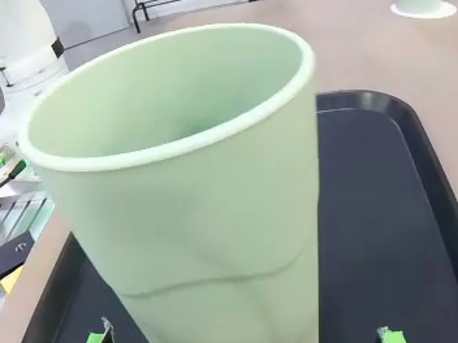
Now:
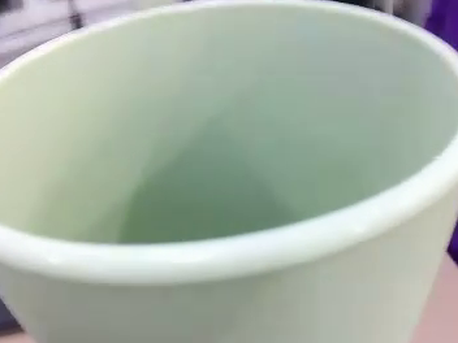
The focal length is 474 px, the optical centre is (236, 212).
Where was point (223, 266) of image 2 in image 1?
moved
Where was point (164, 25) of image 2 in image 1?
moved
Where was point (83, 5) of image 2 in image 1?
out of view
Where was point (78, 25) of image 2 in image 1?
out of view
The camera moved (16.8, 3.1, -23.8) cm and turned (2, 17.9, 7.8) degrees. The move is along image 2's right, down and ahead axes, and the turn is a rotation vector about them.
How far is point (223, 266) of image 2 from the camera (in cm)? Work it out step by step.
In image 1: it moved, so can't triangulate
Depth ≈ 4.5 cm
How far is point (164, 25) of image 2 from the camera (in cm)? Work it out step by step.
In image 1: it moved, so can't triangulate
Depth ≈ 10.3 cm
